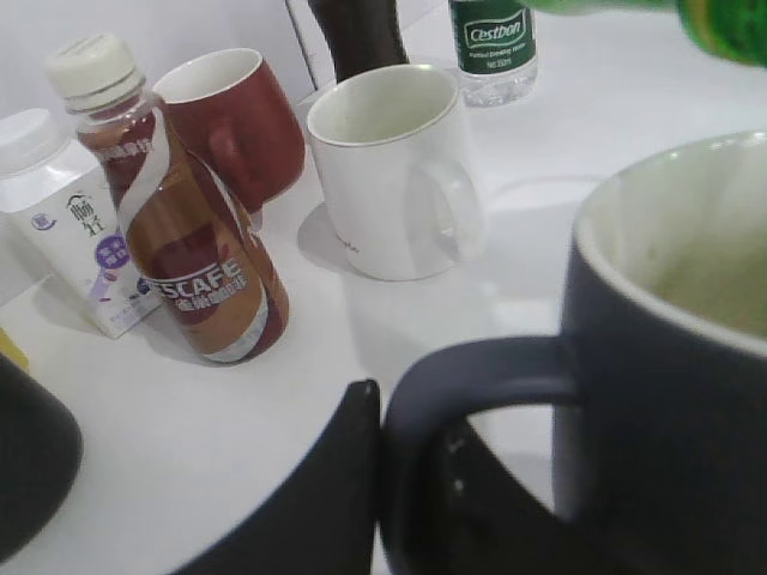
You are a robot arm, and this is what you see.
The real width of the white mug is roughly 7.8 centimetres.
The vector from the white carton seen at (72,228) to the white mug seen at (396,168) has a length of 17.0 centimetres.
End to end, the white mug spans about 11.8 centimetres.
